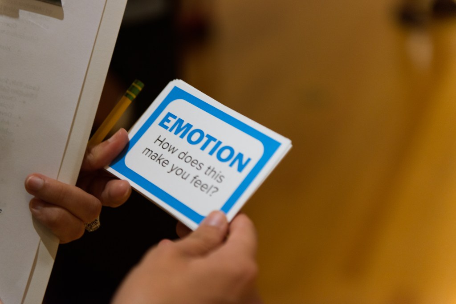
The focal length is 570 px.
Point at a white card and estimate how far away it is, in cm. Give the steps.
Pixel: (197, 155)
Opposite edges: (124, 149), (279, 160)
Size in pixels = √((279 − 124)² + (160 − 149)²) = 155 px
True size ≈ 10.3 cm
Depth = focal length × true size ÷ size in pixels = 570 × 10.3 ÷ 155 = 37.9 cm
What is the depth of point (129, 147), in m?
0.396
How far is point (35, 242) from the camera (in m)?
0.402
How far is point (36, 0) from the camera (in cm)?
40.1
